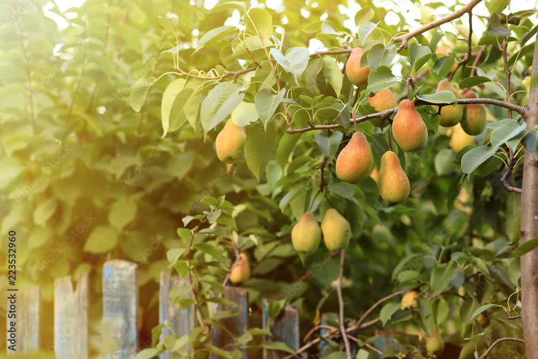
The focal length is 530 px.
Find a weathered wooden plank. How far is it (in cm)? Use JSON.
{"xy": [24, 321], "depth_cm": 153.5}
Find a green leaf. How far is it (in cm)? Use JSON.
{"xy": [259, 147], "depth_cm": 95.1}
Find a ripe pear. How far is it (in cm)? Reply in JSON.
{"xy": [409, 127], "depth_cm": 86.0}
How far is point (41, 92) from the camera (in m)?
1.612
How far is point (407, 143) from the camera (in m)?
0.868
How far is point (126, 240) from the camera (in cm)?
159.7
